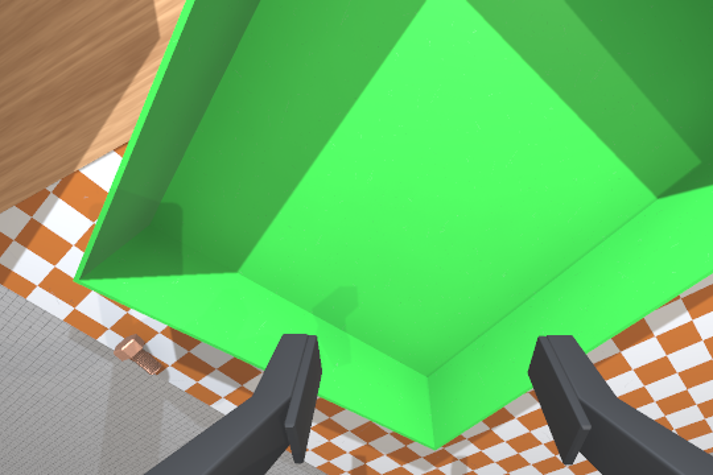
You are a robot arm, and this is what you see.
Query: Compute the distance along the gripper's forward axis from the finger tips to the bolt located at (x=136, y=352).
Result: approximately 10.3 centimetres
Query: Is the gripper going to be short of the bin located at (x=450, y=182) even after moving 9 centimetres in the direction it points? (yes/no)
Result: yes
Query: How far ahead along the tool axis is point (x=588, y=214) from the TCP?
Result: approximately 11.1 centimetres
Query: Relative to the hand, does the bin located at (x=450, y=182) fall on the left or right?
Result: right
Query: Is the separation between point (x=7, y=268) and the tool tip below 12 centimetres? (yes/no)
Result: no
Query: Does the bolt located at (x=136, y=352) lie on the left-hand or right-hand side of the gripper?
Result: left
